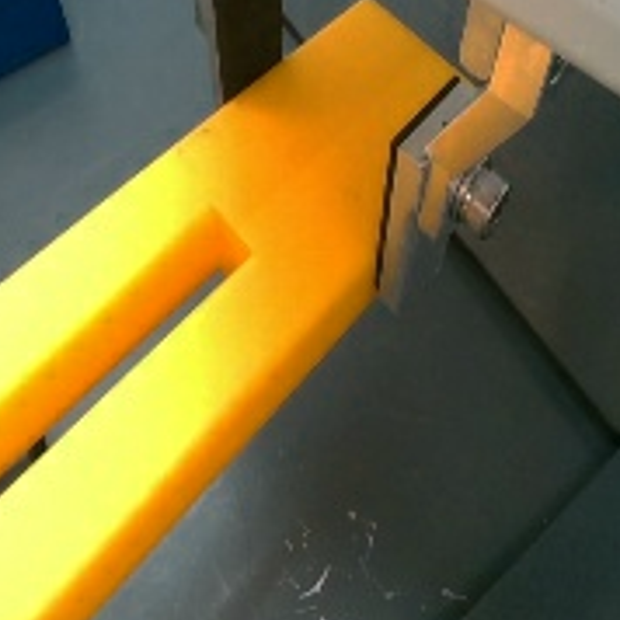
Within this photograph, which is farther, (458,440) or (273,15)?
(458,440)

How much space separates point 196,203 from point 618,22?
9.8 cm

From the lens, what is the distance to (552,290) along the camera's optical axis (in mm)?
248

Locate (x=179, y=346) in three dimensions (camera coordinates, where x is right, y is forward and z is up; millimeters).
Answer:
(-29, 120, -6)

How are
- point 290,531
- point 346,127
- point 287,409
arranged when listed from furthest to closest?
point 287,409, point 290,531, point 346,127

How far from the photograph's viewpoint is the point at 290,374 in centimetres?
12.7

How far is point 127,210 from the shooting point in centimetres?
13.5

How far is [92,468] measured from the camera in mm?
109

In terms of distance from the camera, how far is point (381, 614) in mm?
211

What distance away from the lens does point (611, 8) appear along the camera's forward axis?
6.3 centimetres

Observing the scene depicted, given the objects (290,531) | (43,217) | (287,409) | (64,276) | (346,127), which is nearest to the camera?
(64,276)

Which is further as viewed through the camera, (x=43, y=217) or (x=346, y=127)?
(x=43, y=217)

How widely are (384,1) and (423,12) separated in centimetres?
2.5

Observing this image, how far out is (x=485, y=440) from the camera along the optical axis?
0.24 meters

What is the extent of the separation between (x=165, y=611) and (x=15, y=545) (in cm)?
12.0

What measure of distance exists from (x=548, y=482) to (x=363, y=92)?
0.508 ft

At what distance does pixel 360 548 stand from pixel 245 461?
0.182 ft

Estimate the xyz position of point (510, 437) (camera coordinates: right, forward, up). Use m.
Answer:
(0.088, 0.242, -0.042)

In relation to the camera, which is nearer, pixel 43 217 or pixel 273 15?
pixel 273 15

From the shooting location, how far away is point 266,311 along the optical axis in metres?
0.12

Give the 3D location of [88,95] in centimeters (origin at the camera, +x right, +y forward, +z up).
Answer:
(-13.6, 32.7, 9.9)

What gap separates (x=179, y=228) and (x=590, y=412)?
200mm

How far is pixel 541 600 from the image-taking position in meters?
0.19
